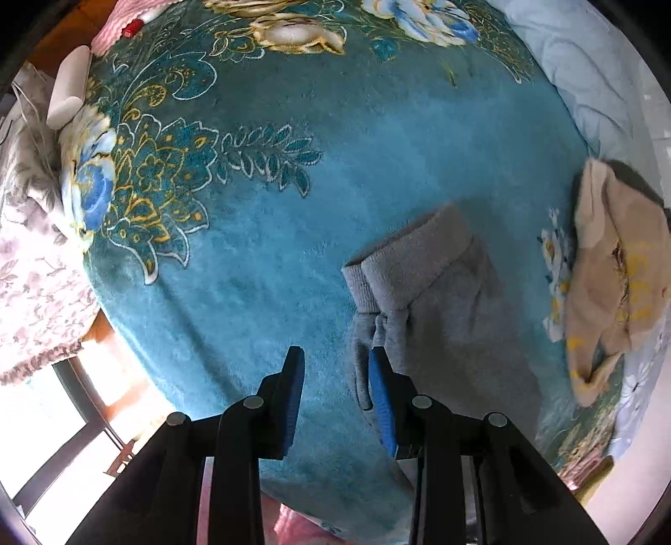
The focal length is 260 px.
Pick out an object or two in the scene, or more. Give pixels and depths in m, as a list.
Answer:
- teal floral plush blanket [294, 210]: 0.180 m

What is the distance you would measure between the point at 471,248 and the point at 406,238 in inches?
2.52

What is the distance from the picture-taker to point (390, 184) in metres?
0.187

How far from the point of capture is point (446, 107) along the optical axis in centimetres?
18.5

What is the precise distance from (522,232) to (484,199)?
0.200ft

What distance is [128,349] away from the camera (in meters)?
0.173

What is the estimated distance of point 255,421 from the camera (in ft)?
0.231

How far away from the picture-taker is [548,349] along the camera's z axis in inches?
8.96

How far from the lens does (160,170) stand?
161 millimetres

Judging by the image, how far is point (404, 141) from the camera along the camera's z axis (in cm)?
18.5

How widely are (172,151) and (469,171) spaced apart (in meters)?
0.259

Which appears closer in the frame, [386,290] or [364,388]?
[386,290]

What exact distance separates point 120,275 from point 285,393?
7.49 inches

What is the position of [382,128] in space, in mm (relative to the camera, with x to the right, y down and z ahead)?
(40, -131, 182)

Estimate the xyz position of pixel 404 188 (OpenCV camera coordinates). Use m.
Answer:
(0.056, -0.077, 0.188)

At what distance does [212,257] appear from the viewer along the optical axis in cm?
17.5

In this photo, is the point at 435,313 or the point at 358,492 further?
the point at 358,492
